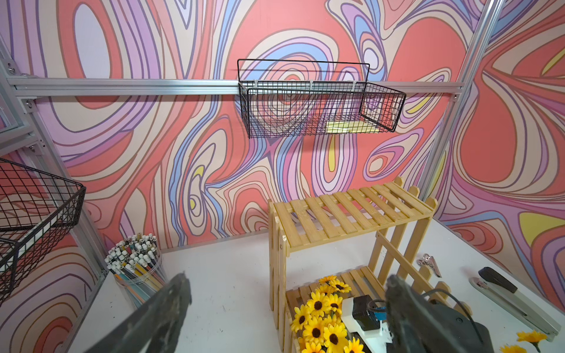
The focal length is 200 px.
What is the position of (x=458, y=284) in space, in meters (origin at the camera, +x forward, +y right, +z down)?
(0.543, 0.481, 0.285)

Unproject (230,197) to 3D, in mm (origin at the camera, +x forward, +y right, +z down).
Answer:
(641, -173, 73)

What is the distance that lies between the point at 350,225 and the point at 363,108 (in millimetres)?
467

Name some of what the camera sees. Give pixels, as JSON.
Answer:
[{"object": "shelves", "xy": [351, 214]}]

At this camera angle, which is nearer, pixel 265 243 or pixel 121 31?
pixel 121 31

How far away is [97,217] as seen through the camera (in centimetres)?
54.5

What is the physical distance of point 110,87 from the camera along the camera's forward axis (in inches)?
16.53

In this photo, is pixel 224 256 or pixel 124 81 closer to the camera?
pixel 124 81

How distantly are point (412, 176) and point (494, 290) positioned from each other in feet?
1.44

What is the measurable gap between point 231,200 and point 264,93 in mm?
328

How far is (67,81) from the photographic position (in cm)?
39.2

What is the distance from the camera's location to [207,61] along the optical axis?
1.570 ft

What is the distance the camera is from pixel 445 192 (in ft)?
2.62

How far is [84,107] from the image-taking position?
44.2cm

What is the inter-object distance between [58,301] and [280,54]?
0.76m

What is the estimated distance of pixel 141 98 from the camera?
1.539 feet

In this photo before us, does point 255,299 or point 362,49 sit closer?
point 255,299

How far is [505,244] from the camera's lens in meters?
0.64
